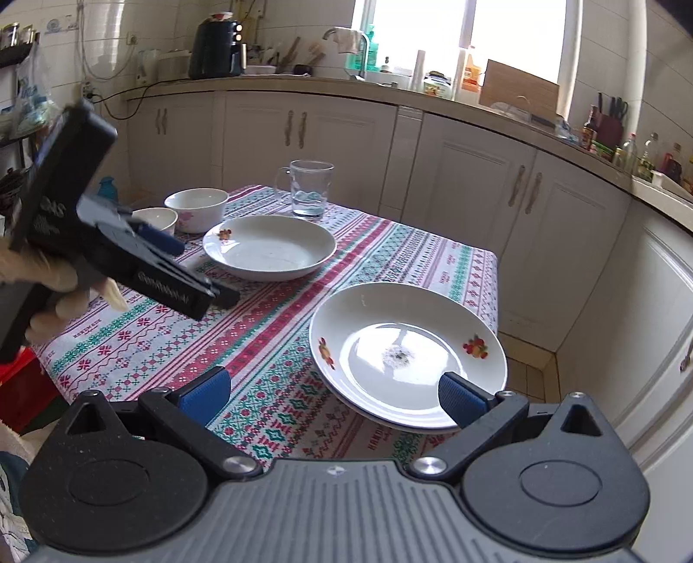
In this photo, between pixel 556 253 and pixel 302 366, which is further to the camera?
pixel 556 253

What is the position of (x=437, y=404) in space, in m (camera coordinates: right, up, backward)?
(0.087, -0.092, -0.256)

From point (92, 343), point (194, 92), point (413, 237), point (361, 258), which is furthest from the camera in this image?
point (194, 92)

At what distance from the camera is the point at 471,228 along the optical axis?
1.006 metres

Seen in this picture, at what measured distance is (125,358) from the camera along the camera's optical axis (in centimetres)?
26.0

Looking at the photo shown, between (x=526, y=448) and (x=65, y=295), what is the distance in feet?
0.786

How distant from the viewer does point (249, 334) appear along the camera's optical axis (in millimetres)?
314

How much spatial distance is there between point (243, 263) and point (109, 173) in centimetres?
175.1

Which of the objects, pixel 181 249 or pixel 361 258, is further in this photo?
pixel 361 258

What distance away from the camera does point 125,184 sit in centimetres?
160.8

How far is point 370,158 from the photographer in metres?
1.043

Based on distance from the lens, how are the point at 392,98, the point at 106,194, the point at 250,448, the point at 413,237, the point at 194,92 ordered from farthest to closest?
the point at 106,194 → the point at 194,92 → the point at 392,98 → the point at 413,237 → the point at 250,448

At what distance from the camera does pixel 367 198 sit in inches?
44.11

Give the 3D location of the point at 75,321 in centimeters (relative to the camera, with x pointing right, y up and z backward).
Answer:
(-30.4, -2.8, -28.5)

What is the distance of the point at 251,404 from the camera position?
247 mm

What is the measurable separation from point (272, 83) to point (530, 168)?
37.49 inches

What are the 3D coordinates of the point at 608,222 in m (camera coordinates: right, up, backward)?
(0.893, 0.244, -0.755)

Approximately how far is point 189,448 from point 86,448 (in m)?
0.025

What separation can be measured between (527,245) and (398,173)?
0.506 m

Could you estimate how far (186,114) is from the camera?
1254mm

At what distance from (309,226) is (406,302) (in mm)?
212

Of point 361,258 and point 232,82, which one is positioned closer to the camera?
point 361,258

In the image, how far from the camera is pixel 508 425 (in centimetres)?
7.2
